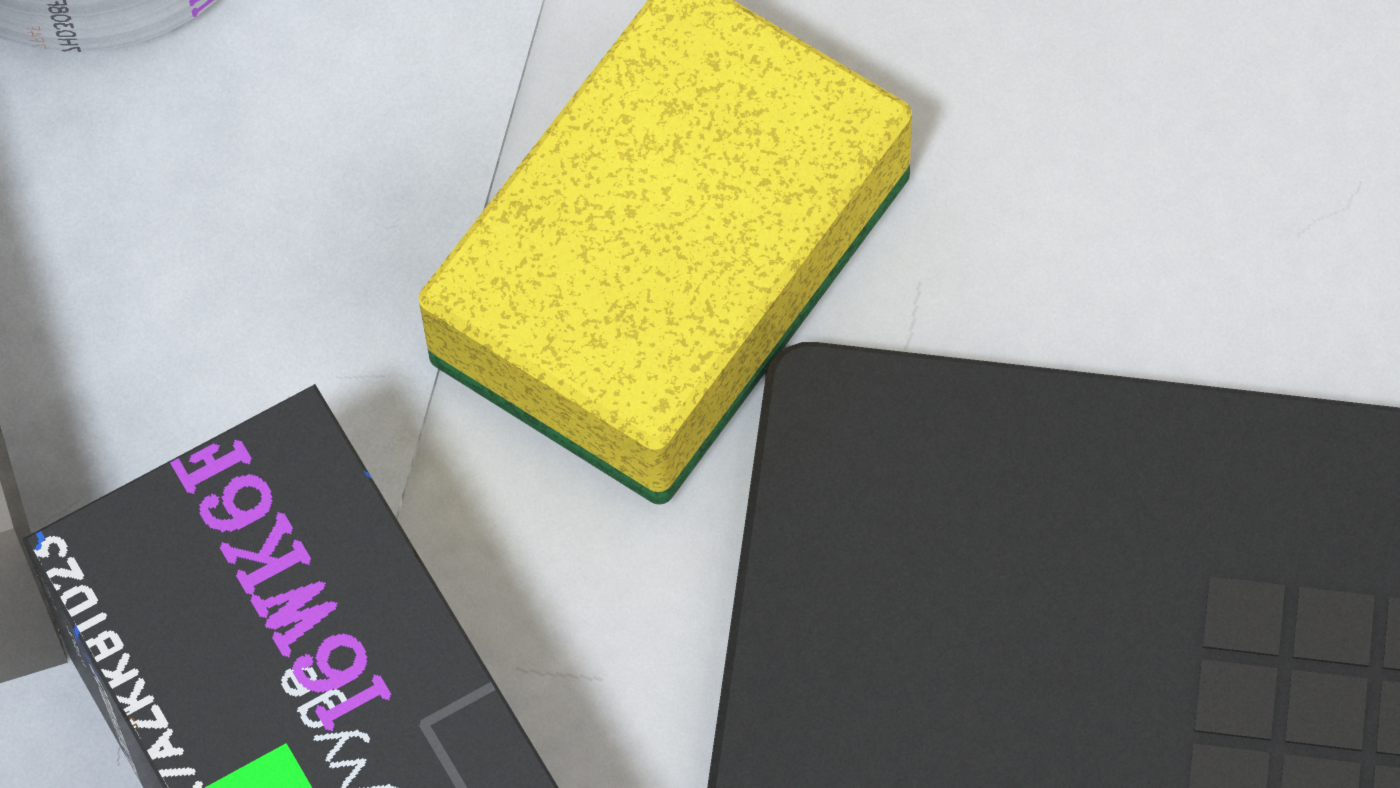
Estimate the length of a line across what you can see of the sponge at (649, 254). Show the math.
Actual size: about 10.3 cm
Edges: (525, 422), (807, 44)
Size in the image = sqrt((807 - 525)^2 + (422 - 44)^2) = 472 px
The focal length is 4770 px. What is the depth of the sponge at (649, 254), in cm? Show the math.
Distance = focal length * actual size / size in the image = 4770 * 10.3 / 472 = 104.1 cm
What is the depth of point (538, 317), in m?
1.019
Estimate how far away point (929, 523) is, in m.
1.023
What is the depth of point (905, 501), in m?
1.025
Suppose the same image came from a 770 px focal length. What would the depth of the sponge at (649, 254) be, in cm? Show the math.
Distance = focal length * actual size / size in the image = 770 * 10.3 / 472 = 16.8 cm
